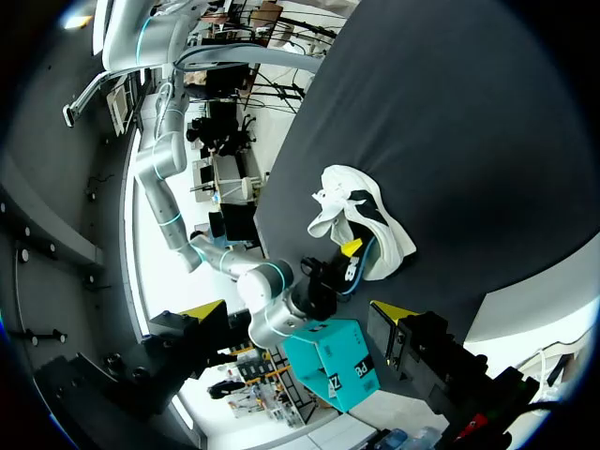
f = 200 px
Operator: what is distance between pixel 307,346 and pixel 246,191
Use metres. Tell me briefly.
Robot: Best guess: 2.306 meters.
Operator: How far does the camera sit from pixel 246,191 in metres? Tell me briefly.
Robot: Roughly 2.700 meters from the viewpoint.
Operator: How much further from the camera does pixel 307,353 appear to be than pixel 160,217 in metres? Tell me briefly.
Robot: 0.272 meters behind.
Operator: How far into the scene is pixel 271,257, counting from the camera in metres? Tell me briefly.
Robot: Maybe 1.129 meters.
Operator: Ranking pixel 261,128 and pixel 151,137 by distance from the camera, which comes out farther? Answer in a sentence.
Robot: Pixel 151,137 is further away.
